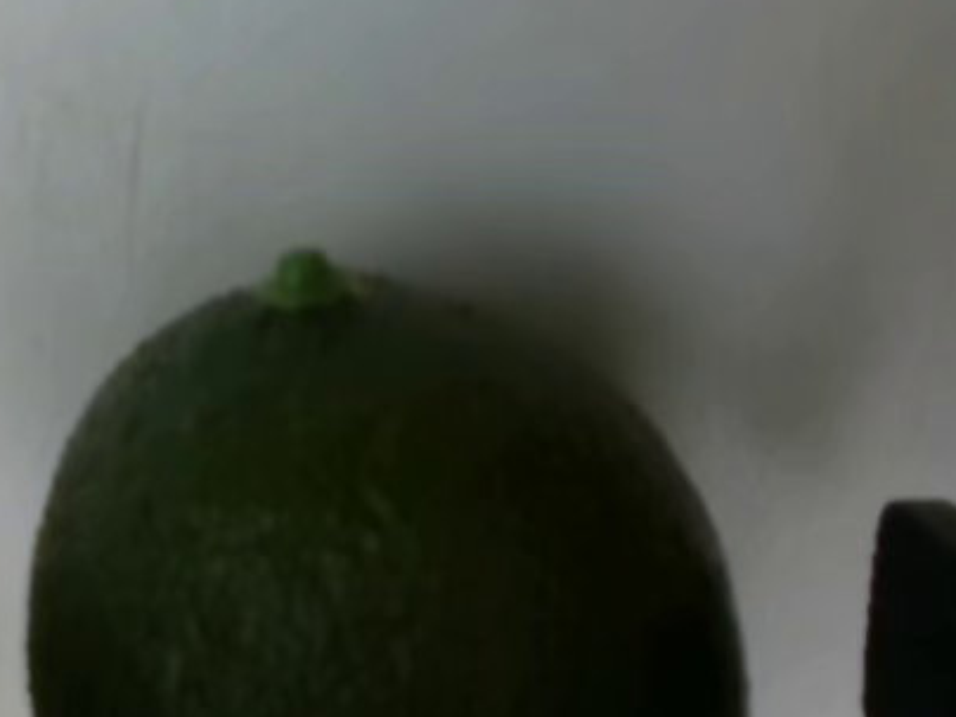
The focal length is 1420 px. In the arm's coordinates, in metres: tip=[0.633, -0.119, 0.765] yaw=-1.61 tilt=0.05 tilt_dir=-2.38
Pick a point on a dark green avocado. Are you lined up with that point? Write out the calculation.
Dark green avocado: at (386, 557)
Going straight down, the gripper lands at: (357, 406)
Error right in the picture ~ -0.002 m
Error up in the picture ~ 0.018 m, ignoring height (the point only appears below the landing spot because of the viewpoint)
Picture right, in the arm's axes = (cos(yaw), sin(yaw)) = (cos(-1.61), sin(-1.61)) = (-0.039, -0.999)
Picture up, in the arm's axes = (-sin(yaw), cos(yaw)) = (0.999, -0.039)
Move = error right * picture right + error up * picture up = -0.002 * (-0.039, -0.999) + 0.018 * (0.999, -0.039) = (0.018, 0.001) m
Target = tip + move = (0.633, -0.119) + (0.018, 0.001) = (0.651, -0.118) m
Distance to move = sqrt(0.018**2 + 0.001**2) = 0.018 m
Lined up (within 0.02 m)? 0.018 < 0.02, so yes
